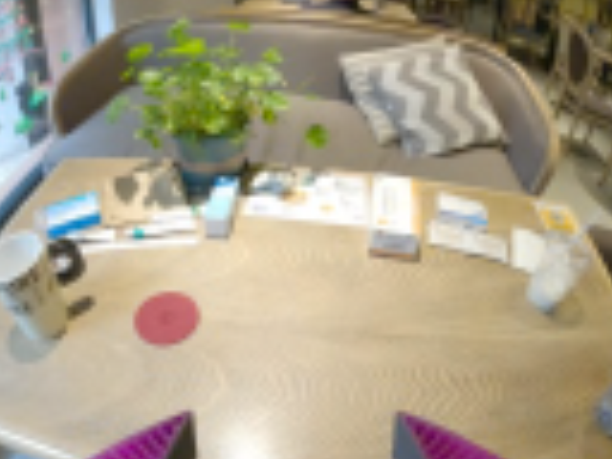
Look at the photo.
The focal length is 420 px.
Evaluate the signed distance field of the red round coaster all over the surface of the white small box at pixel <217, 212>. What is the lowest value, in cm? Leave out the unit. 12.6
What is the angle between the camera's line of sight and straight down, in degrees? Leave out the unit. 50
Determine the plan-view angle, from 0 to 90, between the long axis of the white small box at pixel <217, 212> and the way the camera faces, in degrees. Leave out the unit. 2
